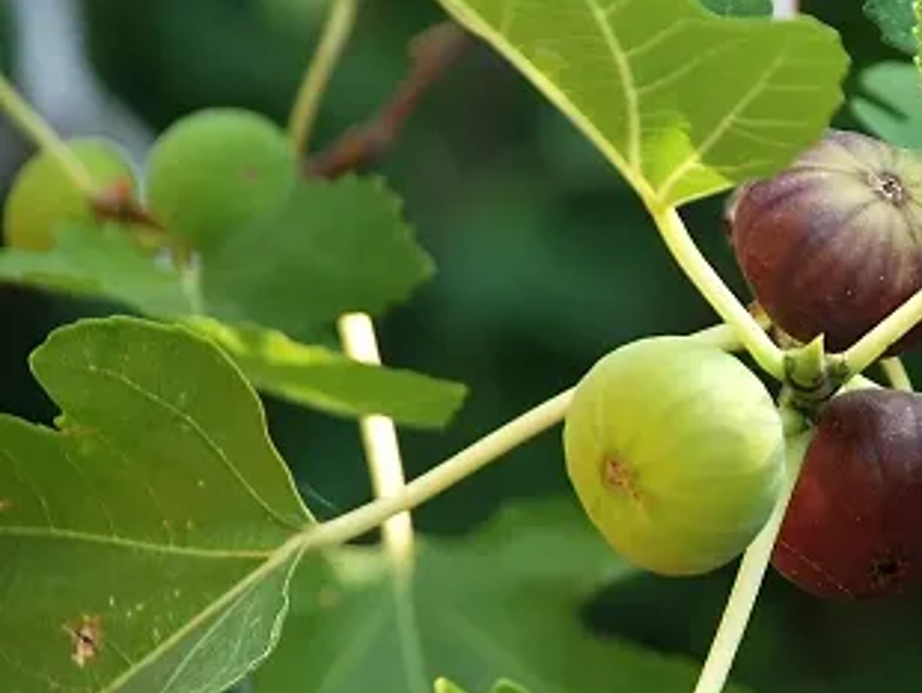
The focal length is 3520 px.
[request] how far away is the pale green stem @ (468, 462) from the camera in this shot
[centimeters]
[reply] I'd estimate 59.1 cm.
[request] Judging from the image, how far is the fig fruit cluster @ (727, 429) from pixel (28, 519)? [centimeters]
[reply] I get 12.7 cm.
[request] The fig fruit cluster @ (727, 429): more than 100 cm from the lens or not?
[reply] no
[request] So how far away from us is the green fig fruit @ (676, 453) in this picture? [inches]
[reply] 21.9 in, roughly.
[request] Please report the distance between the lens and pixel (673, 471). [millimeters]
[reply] I'd estimate 556 mm.
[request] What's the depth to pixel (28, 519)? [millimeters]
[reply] About 595 mm from the camera.
